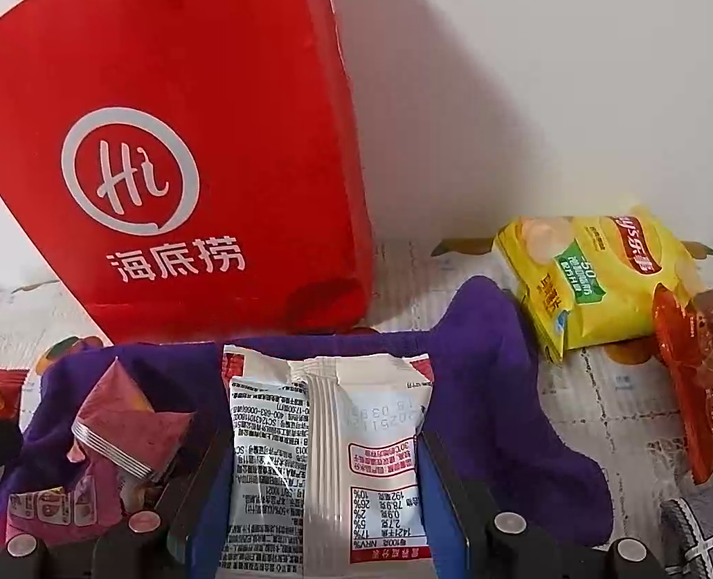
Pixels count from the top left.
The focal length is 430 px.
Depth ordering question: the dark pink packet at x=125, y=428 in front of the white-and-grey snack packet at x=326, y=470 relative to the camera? nope
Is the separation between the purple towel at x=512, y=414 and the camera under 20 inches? yep
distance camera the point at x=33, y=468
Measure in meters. 0.206 meters
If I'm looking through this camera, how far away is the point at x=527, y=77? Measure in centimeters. 27.4 centimeters
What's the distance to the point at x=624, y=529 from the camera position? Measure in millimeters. 180 millimeters
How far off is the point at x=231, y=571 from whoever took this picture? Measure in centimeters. 8.3 centimeters
